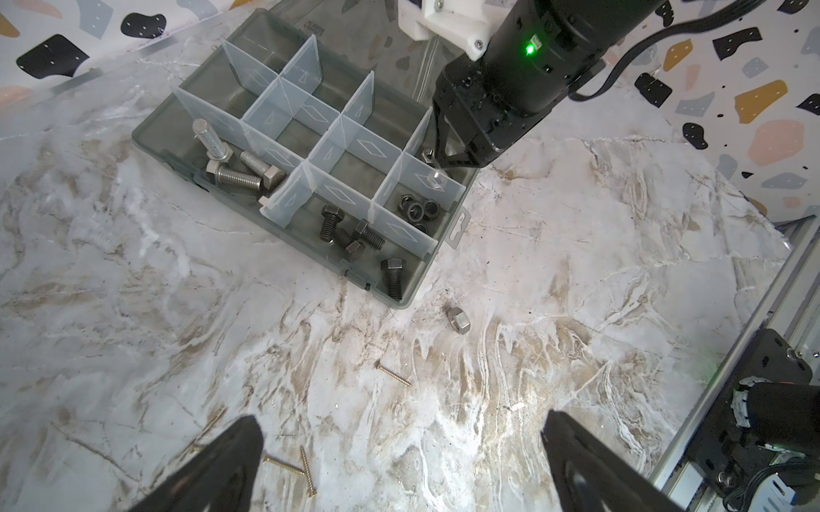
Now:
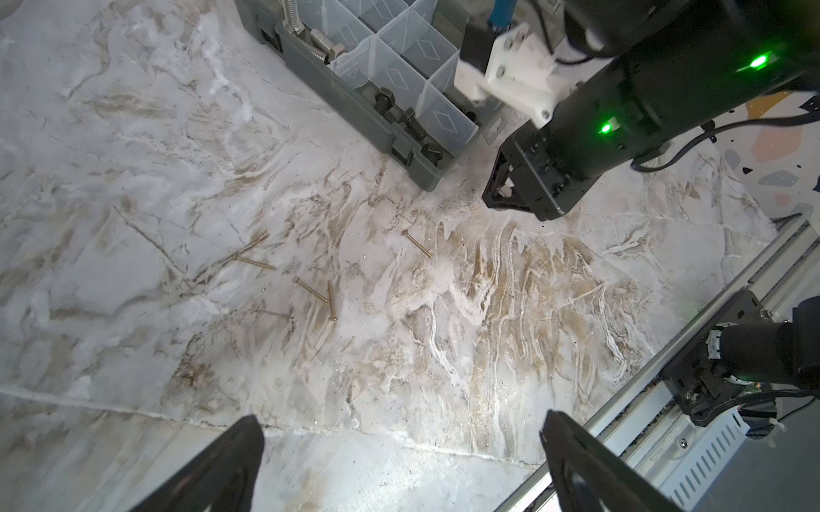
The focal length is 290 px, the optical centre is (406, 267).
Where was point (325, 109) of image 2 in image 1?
[269, 239]
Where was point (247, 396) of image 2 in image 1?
out of view
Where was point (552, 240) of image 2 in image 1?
[542, 327]
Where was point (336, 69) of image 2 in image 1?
[268, 211]
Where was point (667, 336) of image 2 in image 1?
[686, 406]
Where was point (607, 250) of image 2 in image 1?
[605, 321]
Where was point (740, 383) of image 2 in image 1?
[776, 450]
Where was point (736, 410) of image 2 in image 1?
[775, 476]
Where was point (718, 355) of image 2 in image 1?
[747, 422]
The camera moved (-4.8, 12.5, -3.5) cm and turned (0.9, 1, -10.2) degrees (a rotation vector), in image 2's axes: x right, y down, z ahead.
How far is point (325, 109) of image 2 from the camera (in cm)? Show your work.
Match in image 1: (269, 239)
Lens distortion: small, but non-square pixels can throw off triangulation
Depth by eye ≈ 34.1 cm
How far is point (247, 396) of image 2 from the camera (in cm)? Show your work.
Match in image 1: out of view, so can't triangulate
Depth by eye ≈ 25.8 cm
